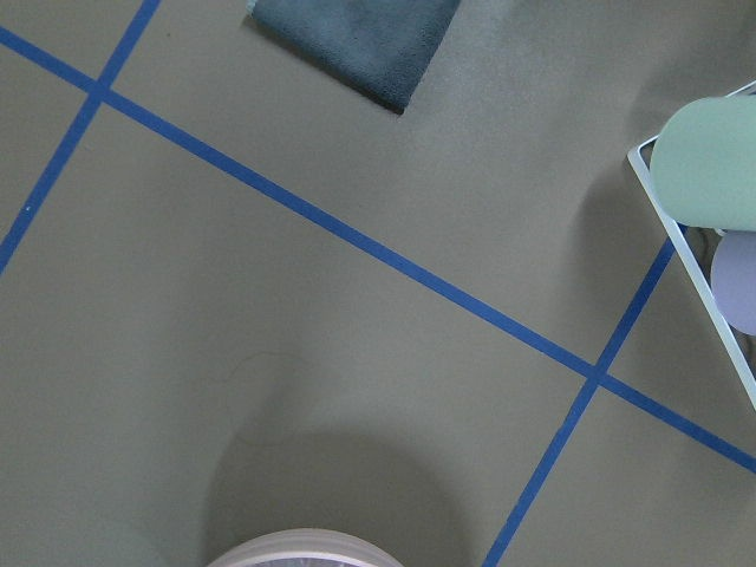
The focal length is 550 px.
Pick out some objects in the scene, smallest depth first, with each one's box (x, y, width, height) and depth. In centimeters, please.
1. green cup: [650, 96, 106, 134]; 30.8 cm
2. dark gray cloth: [249, 0, 211, 111]; 37.0 cm

